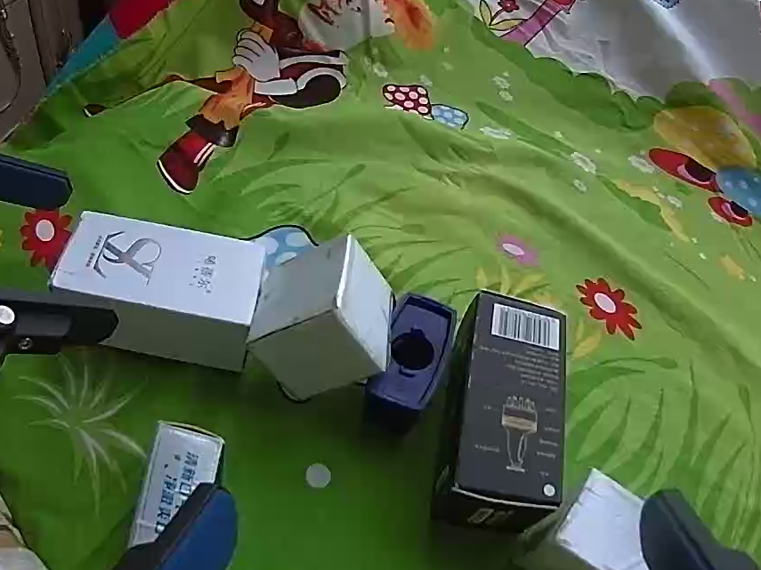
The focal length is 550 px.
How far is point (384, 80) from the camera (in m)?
0.356
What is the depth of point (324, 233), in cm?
26.5
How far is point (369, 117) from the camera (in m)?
0.323
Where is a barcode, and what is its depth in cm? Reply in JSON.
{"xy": [528, 326], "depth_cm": 21.3}
